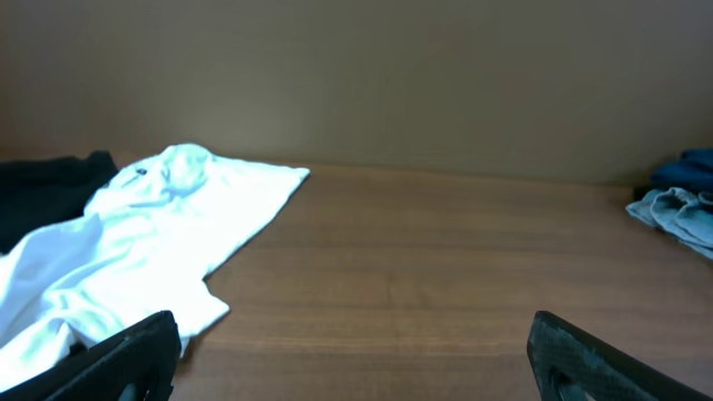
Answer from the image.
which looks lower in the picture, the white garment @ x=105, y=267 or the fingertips the fingertips
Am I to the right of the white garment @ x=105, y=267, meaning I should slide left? yep
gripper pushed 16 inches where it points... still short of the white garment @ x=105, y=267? nope
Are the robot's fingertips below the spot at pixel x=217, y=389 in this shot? nope
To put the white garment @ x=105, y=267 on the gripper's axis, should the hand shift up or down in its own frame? down
